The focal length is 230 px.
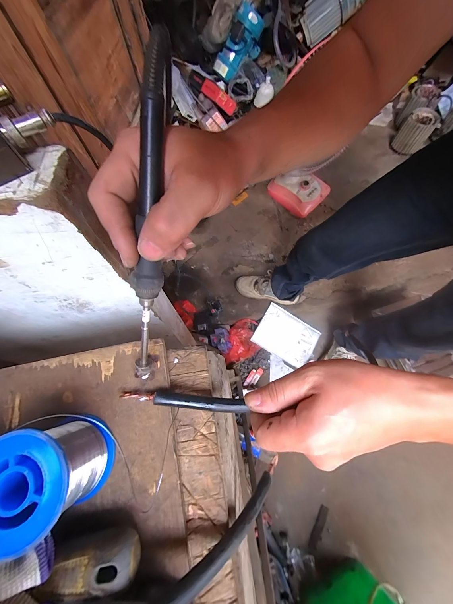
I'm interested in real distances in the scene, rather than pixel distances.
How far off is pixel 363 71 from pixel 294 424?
12.90 inches

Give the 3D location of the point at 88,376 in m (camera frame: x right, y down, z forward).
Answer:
(-0.127, 0.069, 0.216)

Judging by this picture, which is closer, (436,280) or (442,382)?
(442,382)

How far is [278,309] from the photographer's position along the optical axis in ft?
3.395

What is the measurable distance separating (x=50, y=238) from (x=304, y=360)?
3.322ft

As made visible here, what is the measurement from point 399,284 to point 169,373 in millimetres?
1242

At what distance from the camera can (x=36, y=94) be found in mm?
410

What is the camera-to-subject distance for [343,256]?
1.799ft

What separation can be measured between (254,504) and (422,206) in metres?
0.517

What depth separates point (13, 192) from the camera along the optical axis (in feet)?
0.519

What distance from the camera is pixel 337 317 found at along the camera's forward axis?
108.2 cm

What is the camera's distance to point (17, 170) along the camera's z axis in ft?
0.521

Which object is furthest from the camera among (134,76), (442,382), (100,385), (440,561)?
(440,561)

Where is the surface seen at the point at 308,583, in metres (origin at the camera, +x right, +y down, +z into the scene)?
(0.271, 0.926, 0.766)

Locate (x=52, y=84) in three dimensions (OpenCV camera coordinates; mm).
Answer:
(-328, -411, 440)

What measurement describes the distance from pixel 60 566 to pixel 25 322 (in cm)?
28.4

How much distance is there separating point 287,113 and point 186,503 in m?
0.345

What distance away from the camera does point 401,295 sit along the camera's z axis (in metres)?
1.096

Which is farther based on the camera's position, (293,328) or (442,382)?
(293,328)

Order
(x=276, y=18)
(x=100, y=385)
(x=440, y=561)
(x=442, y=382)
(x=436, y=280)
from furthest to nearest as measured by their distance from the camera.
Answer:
(x=276, y=18), (x=436, y=280), (x=440, y=561), (x=100, y=385), (x=442, y=382)

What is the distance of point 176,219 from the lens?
13.5 cm

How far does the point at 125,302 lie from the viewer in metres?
0.304

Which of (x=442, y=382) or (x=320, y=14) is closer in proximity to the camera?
(x=442, y=382)
